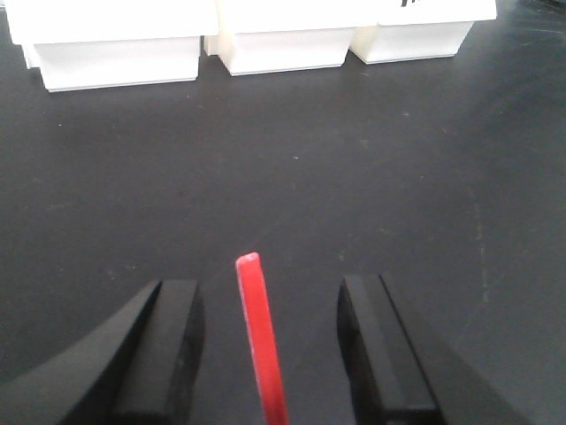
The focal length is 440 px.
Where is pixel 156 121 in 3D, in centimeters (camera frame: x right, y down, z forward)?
(-9.6, -6.0, 36.4)

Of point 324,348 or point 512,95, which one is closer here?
point 324,348

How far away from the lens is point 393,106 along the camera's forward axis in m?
0.429

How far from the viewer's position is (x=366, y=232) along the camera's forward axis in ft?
0.968

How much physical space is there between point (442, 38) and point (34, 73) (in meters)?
0.431

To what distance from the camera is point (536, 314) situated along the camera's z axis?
25.8 centimetres

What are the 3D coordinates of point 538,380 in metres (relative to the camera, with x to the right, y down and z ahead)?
(0.138, 0.097, 0.227)

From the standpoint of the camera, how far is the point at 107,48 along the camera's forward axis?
0.348 m

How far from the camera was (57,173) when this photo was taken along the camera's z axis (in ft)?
0.999

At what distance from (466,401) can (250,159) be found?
283 mm

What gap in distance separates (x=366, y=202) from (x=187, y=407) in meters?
0.247

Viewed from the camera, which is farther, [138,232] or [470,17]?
[470,17]

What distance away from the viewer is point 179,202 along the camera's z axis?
29.7cm

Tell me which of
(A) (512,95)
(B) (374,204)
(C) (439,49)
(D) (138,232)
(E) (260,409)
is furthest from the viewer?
(C) (439,49)

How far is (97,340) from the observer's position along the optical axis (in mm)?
82

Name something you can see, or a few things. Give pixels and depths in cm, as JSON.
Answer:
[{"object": "red spoon", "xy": [259, 340], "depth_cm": 10.5}, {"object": "black worktop", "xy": [398, 159], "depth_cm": 36.3}]

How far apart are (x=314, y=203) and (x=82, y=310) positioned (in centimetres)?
16.2

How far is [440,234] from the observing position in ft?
0.988
